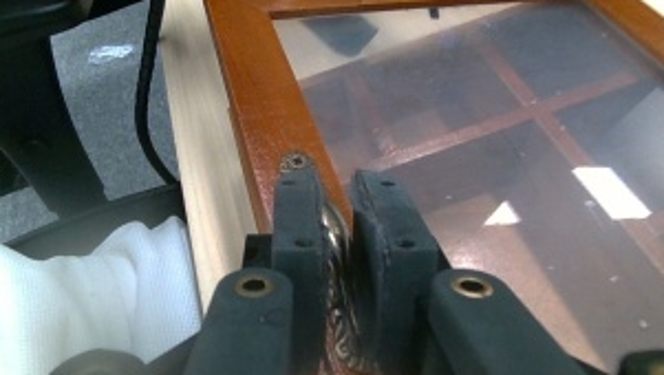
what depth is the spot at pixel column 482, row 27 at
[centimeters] I'd say 21.7 cm.
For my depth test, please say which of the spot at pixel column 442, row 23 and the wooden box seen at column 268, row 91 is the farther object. Probably the spot at pixel column 442, row 23.
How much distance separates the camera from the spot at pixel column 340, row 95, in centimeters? It's 18.2 cm away.
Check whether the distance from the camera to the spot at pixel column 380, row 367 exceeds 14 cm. Nope.
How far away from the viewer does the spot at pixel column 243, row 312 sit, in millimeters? I'd estimate 63 mm.
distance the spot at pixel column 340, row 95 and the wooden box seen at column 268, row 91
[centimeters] approx 3.0 cm
